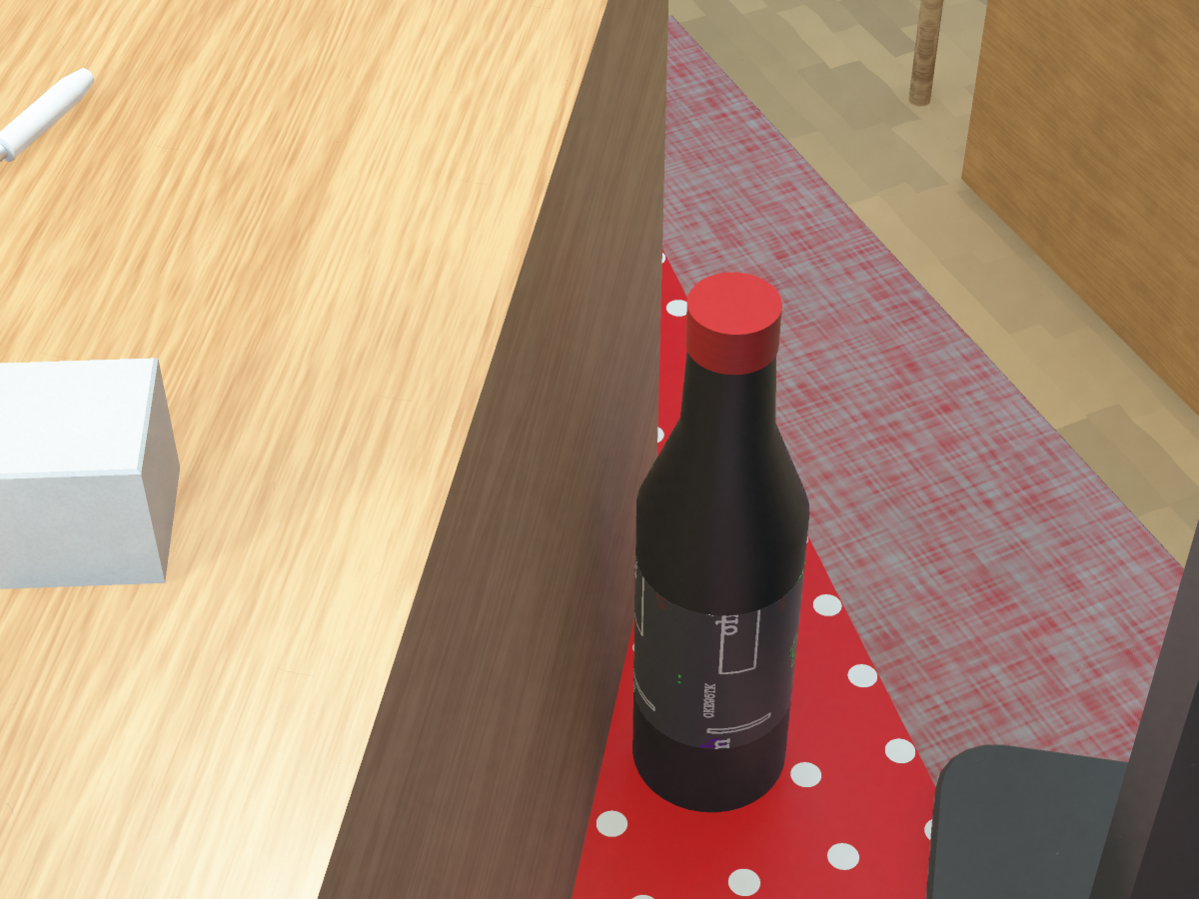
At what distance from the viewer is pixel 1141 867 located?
63.3 cm

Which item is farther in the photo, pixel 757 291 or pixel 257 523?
pixel 757 291

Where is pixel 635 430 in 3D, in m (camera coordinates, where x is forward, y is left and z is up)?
(0.796, -0.014, 0.007)

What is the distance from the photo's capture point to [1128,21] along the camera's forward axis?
7.223ft

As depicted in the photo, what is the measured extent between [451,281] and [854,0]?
8.173 ft

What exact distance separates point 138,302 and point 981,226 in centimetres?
214.1

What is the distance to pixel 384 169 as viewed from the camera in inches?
21.17

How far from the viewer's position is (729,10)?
2.883 metres

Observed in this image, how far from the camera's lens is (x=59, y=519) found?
1.387ft

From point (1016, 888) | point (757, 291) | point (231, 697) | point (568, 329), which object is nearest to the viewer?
point (231, 697)

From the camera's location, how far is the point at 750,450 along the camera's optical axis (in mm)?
693

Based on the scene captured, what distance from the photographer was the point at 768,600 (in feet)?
2.389

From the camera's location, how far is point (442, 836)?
1.645 ft

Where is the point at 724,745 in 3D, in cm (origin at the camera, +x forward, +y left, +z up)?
(77.9, -4.6, -10.9)

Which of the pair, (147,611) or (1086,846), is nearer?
(147,611)

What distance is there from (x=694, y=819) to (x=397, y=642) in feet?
1.312

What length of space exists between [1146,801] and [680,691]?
18.5 centimetres

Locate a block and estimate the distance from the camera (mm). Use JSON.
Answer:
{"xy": [85, 473], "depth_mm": 414}
